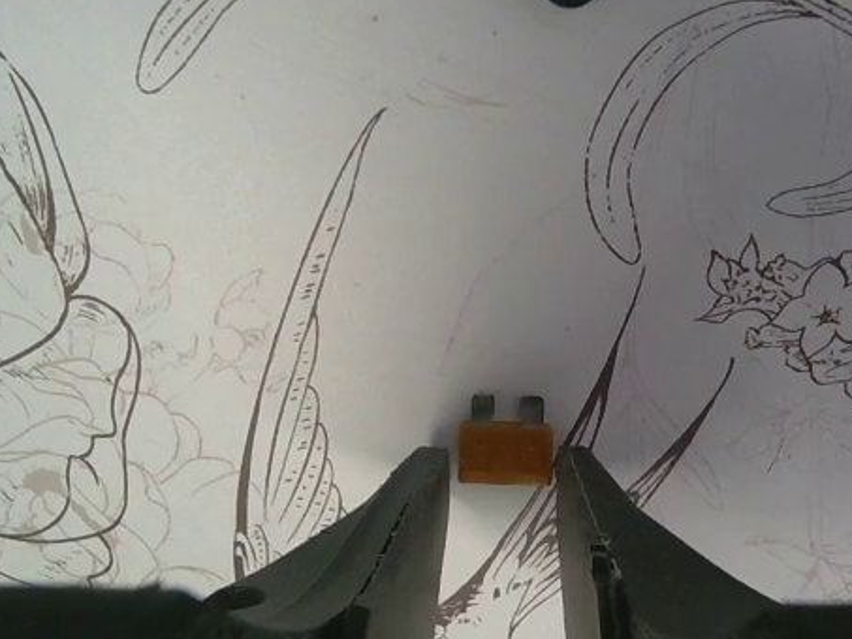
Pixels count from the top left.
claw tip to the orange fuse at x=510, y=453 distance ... 0.7 centimetres
